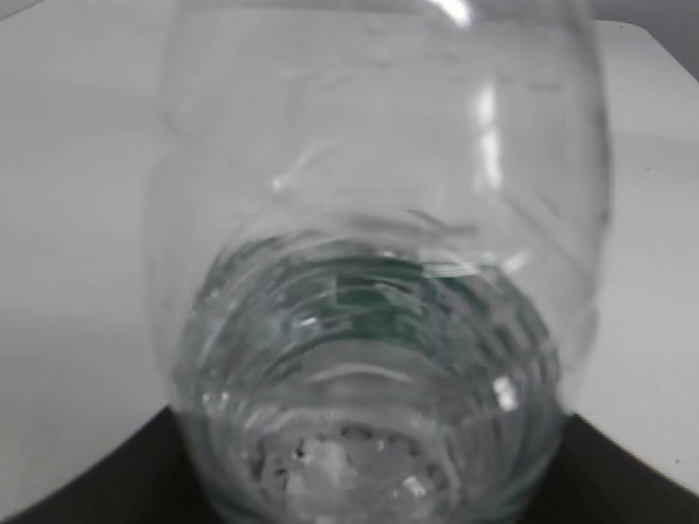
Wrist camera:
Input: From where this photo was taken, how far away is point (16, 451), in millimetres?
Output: 154 millimetres
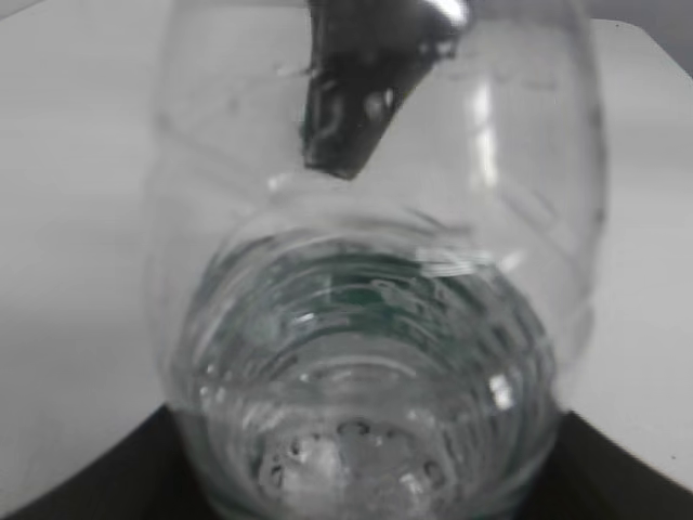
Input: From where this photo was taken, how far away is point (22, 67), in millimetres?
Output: 367 millimetres
